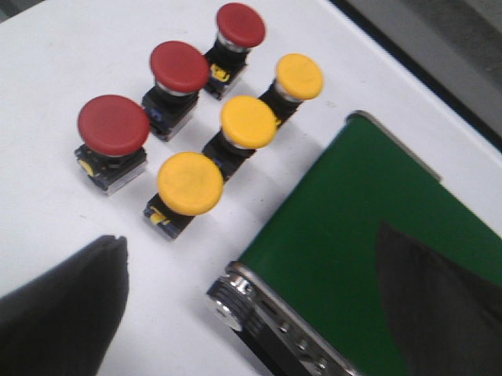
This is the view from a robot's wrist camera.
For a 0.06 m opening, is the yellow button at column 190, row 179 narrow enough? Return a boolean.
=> true
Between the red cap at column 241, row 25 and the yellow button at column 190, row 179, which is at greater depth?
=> the red cap
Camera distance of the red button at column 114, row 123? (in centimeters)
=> 21.9 cm
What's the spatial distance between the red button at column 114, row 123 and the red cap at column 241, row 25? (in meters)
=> 0.120 m
